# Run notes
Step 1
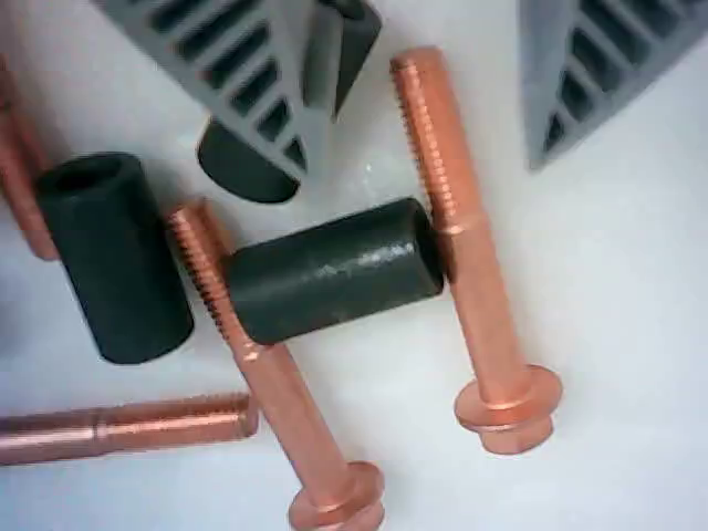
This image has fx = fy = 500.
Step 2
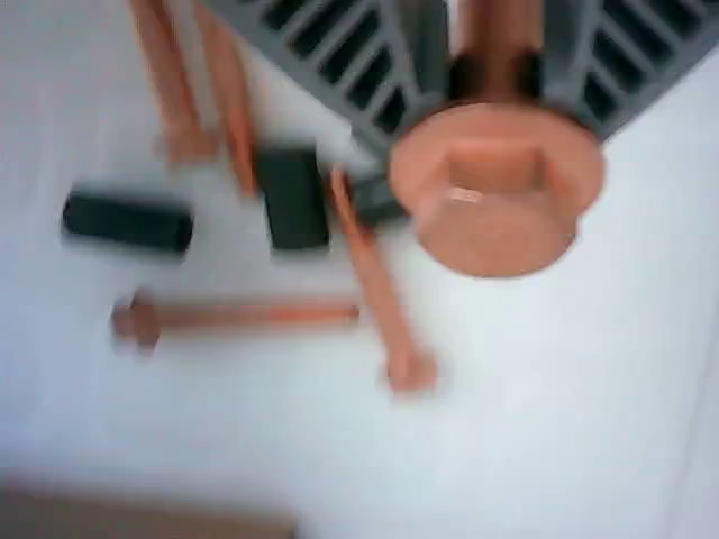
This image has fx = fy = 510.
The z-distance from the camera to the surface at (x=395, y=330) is 31.5 cm.
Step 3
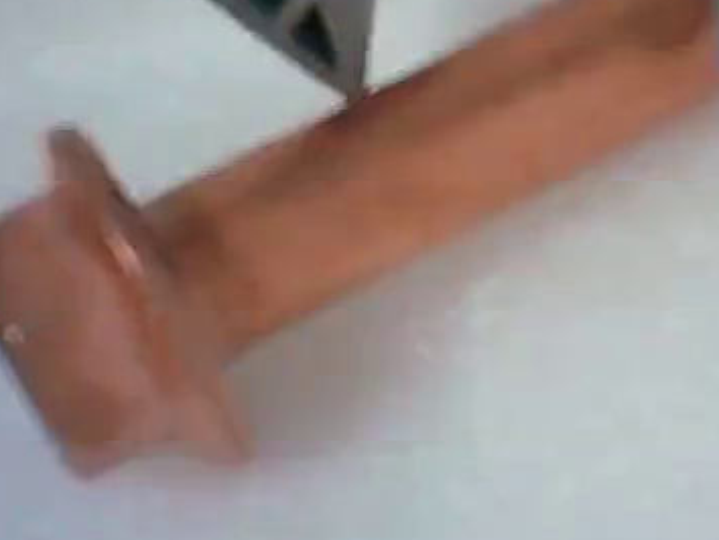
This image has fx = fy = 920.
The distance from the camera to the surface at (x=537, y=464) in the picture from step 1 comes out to 15.5 cm.
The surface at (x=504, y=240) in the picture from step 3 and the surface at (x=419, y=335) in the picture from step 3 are 1.9 cm apart.
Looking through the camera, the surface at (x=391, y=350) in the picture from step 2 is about 31.4 cm away.
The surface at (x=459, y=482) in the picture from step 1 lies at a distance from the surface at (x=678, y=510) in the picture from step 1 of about 7.2 cm.
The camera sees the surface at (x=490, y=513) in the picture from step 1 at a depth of 15.2 cm.
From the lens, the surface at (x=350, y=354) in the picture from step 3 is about 13.3 cm away.
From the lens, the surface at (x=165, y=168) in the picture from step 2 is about 33.0 cm away.
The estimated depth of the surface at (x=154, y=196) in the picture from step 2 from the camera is 32.6 cm.
